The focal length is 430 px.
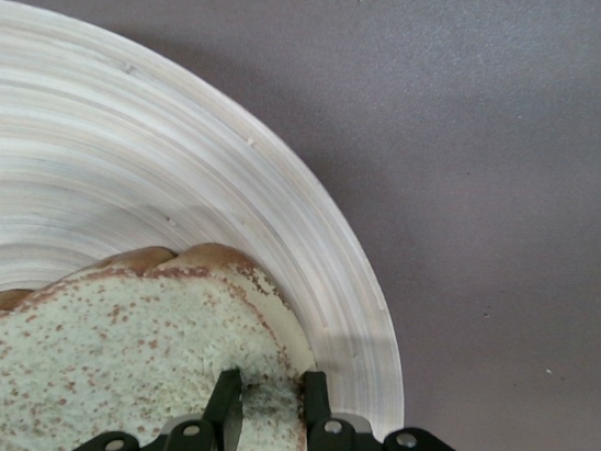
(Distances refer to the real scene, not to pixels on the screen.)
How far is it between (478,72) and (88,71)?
0.463 ft

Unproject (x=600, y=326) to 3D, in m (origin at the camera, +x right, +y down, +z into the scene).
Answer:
(0.137, 0.046, 0.192)

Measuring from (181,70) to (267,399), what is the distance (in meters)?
0.117

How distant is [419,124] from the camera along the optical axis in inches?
6.80

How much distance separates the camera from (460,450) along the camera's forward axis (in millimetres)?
207

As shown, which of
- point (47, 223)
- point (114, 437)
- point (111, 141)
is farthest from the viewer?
point (47, 223)

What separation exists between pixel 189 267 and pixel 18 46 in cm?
8.5

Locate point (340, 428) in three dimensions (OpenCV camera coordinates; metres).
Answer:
(0.011, 0.056, 0.114)

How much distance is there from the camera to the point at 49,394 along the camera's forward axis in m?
0.157

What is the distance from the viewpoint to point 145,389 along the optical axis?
15.9 centimetres

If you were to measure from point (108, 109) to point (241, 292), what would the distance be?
7.5 centimetres

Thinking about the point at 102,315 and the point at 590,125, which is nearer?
the point at 102,315

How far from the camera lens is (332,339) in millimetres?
157

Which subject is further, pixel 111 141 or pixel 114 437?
pixel 111 141

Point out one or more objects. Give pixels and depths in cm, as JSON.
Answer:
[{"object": "plate", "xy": [111, 139], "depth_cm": 14.6}, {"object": "bread", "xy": [100, 349], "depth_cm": 15.5}]

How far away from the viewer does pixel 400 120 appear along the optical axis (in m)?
0.172

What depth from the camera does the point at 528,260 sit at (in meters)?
0.185

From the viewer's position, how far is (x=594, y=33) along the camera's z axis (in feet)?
0.541
